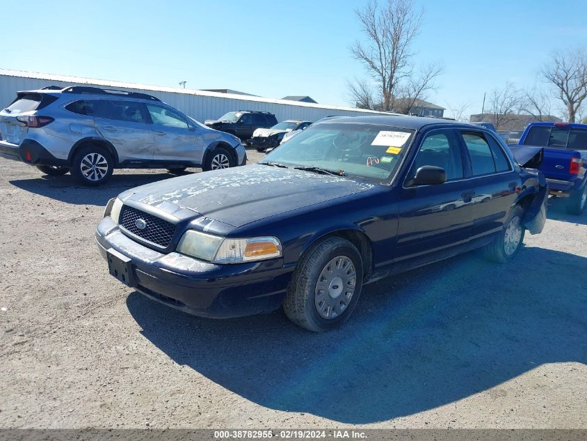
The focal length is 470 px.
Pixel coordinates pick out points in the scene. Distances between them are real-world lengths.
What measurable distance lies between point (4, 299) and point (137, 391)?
1829 millimetres

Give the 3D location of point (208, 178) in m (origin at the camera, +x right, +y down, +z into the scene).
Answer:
(-0.77, -0.38, 4.29)

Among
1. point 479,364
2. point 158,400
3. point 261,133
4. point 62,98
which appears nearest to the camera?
point 158,400

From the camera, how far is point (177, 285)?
124 inches

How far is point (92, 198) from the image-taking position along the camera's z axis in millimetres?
8081

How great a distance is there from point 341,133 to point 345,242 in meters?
1.65

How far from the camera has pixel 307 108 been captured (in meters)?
34.8

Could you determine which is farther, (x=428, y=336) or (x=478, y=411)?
(x=428, y=336)

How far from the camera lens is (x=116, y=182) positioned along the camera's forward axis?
9901 millimetres

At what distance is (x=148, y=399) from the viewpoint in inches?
111

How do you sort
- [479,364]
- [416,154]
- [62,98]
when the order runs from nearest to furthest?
[479,364] < [416,154] < [62,98]

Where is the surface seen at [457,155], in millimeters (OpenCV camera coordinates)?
(1727, -679, 4971)

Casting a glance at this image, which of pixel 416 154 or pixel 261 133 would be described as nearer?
pixel 416 154

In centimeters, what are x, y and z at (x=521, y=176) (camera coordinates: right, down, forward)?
(282, -54, 587)

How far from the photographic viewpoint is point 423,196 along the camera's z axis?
4.32 metres

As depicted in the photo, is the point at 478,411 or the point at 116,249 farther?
the point at 116,249

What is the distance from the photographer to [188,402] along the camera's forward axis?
9.20 feet

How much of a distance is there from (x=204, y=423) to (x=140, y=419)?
36cm

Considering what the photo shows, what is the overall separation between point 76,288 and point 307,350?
2204mm

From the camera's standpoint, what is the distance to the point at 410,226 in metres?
4.20

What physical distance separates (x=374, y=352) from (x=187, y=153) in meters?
7.66

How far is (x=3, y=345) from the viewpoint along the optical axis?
3242mm

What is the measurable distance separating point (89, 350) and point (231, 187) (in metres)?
1.62
